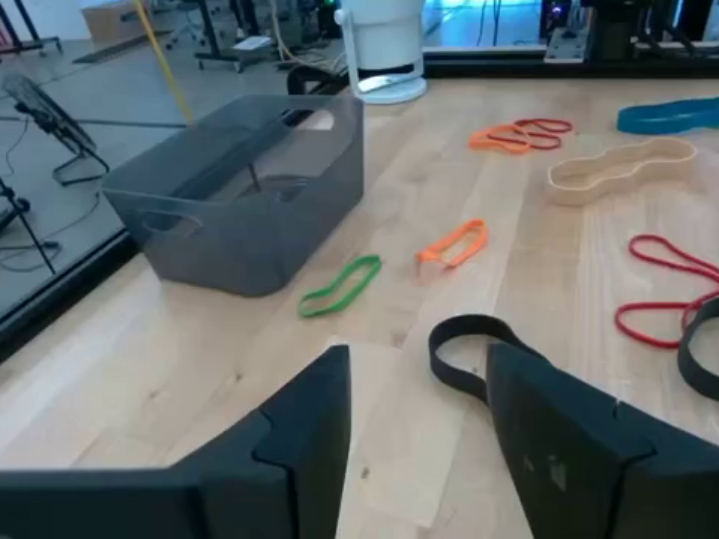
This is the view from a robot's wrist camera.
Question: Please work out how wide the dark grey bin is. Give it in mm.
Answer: 196 mm

